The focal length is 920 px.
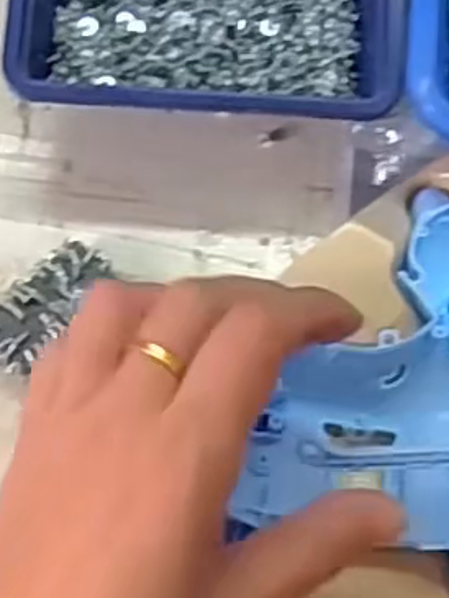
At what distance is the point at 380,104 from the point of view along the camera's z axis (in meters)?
0.33

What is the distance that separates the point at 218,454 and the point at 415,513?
117 mm

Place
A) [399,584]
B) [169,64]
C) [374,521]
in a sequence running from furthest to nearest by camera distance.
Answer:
[169,64]
[399,584]
[374,521]

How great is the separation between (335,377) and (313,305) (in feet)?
0.28

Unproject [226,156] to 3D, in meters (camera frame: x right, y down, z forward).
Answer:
(0.001, -0.059, 0.379)

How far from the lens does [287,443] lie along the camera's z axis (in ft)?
1.02

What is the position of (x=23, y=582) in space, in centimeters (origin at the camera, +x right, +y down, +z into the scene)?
(-4.6, 6.5, 21.2)

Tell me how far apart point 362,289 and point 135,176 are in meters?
0.12

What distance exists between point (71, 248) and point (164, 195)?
49 millimetres

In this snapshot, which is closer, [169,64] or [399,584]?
[399,584]

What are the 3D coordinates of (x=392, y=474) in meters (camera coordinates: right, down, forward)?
(0.056, 0.058, 0.311)

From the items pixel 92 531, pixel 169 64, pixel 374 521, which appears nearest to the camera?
pixel 92 531

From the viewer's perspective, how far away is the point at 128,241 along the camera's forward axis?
1.195 ft

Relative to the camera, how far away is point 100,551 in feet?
0.69

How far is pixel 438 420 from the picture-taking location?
1.033ft

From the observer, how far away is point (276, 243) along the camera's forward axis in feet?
1.20

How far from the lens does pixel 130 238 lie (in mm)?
365

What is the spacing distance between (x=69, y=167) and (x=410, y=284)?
0.15 metres

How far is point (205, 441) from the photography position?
0.21 meters

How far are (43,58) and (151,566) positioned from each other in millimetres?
209

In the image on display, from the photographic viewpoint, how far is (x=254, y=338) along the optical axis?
0.735 feet

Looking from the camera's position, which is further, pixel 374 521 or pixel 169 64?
pixel 169 64

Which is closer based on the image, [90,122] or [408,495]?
[408,495]
